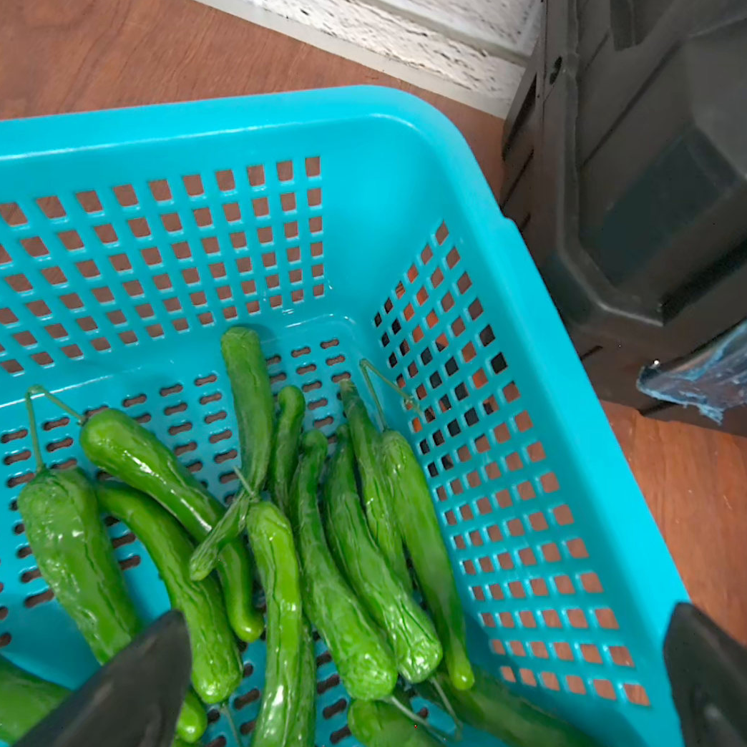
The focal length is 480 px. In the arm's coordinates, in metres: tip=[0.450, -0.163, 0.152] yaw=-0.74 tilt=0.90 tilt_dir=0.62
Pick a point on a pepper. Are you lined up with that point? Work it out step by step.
Pepper: pixel (340, 617)
Going straight down, the gripper lands at: (368, 595)
Gap right in the image ≈ -0.011 m
Gap up in the image ≈ -0.006 m
Image right, in the arm's axes = (cos(yaw), sin(yaw)) = (cos(-0.74), sin(-0.74)) = (0.738, -0.674)
Image up, in the arm's axes = (-sin(yaw), cos(yaw)) = (0.674, 0.738)
Move = gap right × image right + gap up × image up = -0.011 × (0.738, -0.674) + (-0.006) × (0.674, 0.738) = (-0.012, 0.003) m
Target = tip + move = (0.450, -0.163) + (-0.012, 0.003) = (0.438, -0.160) m
Distance to move = √((-0.012)² + 0.003²) = 0.012 m
Lined up (within 0.02 m)? 0.012 < 0.02, so yes
